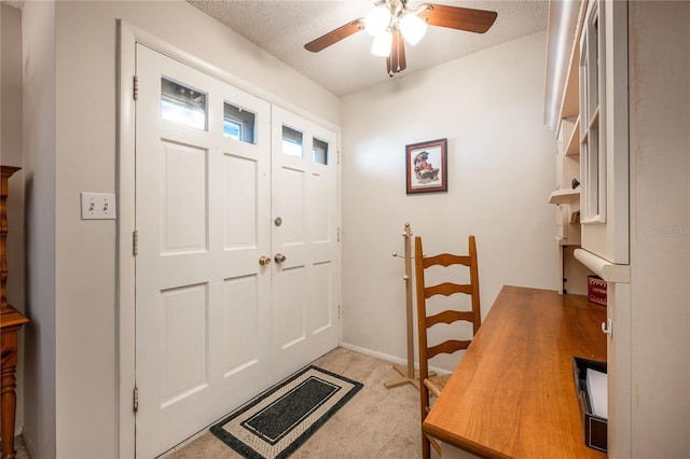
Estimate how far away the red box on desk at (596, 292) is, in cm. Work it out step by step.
Opposite edges: (596, 275), (597, 304)
True span ≈ 15.9 cm
Span in the image = √((597 − 596)² + (304 − 275)²) = 29 px
Focal length ≈ 290 px
Distance = focal length × true span ÷ span in the image = 290 × 15.9 ÷ 29 = 159.0 cm
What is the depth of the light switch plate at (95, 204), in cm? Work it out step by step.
Opposite edges: (80, 205), (115, 205)
True span ≈ 16.0 cm
Span in the image = 115 − 80 = 35 px
Distance = focal length × true span ÷ span in the image = 290 × 16.0 ÷ 35 = 132.6 cm
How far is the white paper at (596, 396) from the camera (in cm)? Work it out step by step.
Opposite edges: (597, 370), (596, 416)
True span ≈ 11.8 cm
Span in the image = √((597 − 596)² + (416 − 370)²) = 46 px
Distance = focal length × true span ÷ span in the image = 290 × 11.8 ÷ 46 = 74.4 cm
